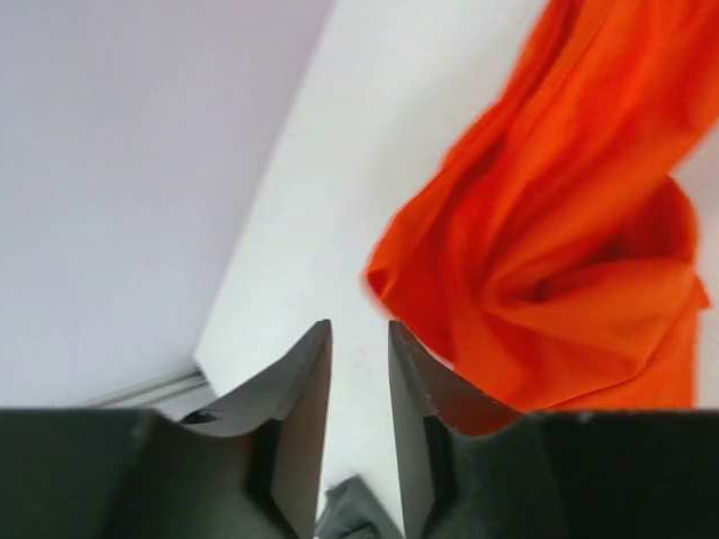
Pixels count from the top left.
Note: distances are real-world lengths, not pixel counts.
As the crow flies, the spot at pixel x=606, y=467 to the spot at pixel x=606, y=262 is 230 millimetres.
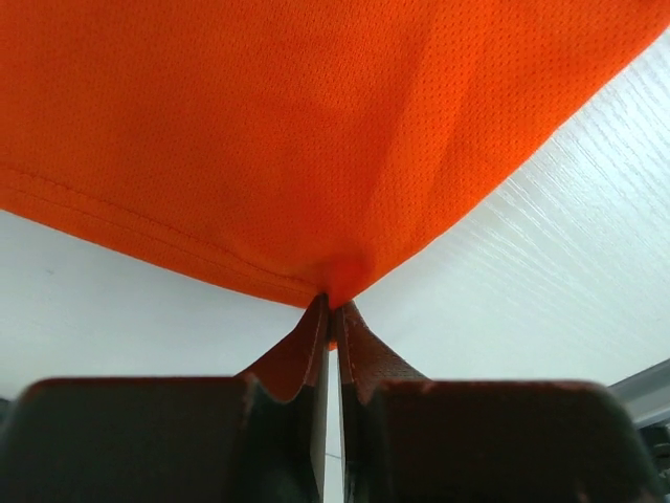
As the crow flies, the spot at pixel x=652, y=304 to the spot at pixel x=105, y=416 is 183 millimetres.
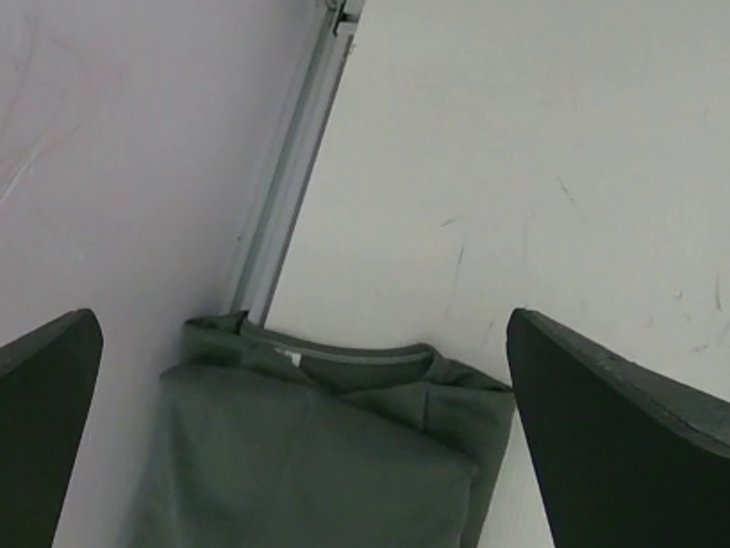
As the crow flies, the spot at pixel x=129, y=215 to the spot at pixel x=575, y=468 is 345 millimetres.
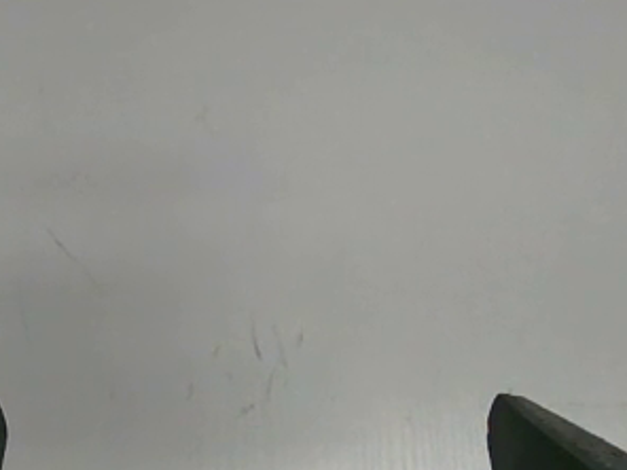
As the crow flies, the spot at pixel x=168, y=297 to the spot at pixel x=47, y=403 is 76 millimetres.
